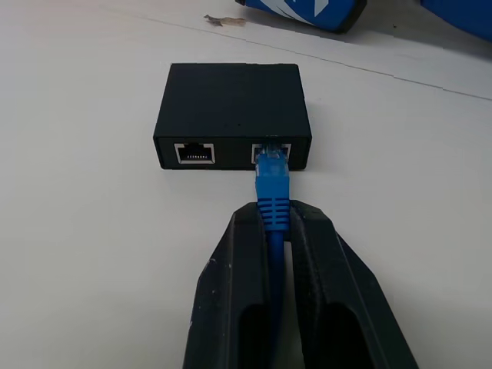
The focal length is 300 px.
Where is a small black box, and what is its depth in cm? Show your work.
Pixel: (231, 108)
Endpoints: (157, 116), (307, 116)
Size in the image = 307 - 157 = 150 px
Actual size: about 5.4 cm
Distance from the camera = focal length * actual size / size in the image = 300 * 5.4 / 150 = 10.8 cm
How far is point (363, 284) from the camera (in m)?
0.063
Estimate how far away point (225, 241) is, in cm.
7.4
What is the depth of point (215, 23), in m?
0.202
